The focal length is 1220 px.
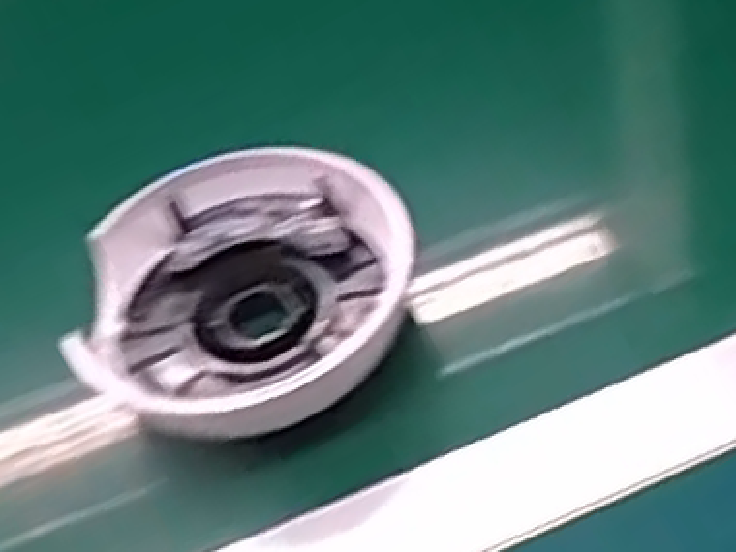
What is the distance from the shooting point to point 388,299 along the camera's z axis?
0.437 m

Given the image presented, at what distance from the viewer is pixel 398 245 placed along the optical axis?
440 millimetres

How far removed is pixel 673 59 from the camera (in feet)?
3.055

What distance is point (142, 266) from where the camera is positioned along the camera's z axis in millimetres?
471

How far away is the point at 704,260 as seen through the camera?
1.011 meters

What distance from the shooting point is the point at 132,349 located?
464 millimetres

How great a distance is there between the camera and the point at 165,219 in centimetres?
47.4

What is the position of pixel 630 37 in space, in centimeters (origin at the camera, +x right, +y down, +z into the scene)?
(20.6, -18.7, 92.9)

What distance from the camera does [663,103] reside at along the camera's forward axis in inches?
37.59

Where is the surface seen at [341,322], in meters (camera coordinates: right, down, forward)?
(-0.008, 0.016, 0.443)

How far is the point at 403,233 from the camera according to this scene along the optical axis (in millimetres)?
439
